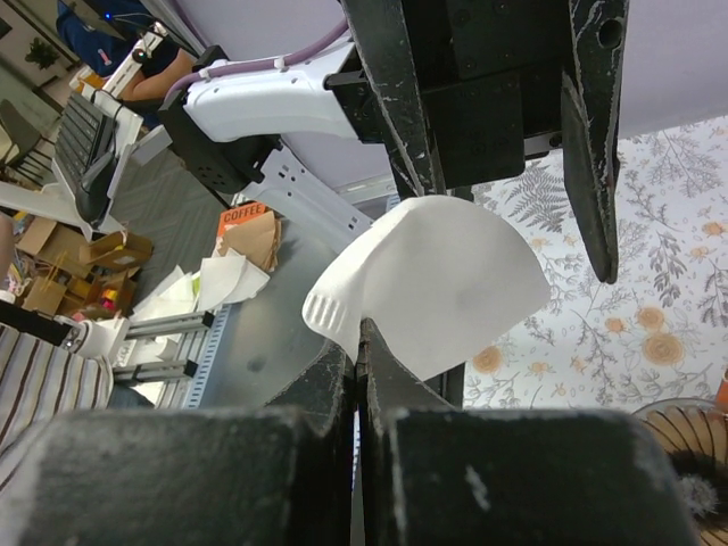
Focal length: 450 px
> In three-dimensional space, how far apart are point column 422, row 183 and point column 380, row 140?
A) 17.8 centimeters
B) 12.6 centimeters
A)
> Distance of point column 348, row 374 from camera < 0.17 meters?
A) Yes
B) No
A)
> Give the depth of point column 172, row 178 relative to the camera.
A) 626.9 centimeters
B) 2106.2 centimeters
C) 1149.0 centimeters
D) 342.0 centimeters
D)
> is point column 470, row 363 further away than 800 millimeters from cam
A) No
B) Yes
A)
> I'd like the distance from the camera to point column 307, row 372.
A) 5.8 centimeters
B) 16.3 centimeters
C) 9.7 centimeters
C)
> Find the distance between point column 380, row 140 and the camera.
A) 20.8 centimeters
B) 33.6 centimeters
B)
